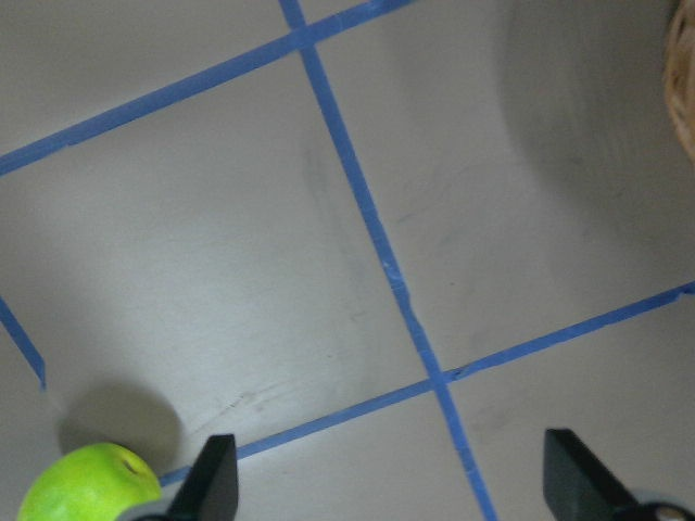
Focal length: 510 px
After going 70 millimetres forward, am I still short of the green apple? yes
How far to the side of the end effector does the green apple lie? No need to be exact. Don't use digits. left one hundred sixty-five millimetres
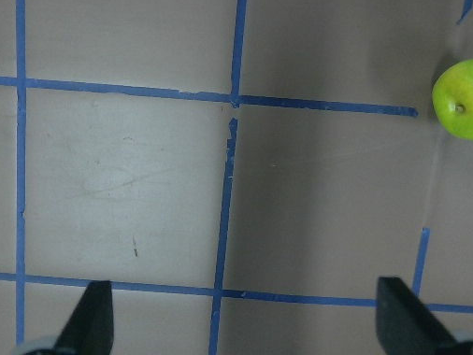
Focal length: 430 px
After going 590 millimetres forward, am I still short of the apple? no
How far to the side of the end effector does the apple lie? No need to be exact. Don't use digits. right two hundred thirty-nine millimetres
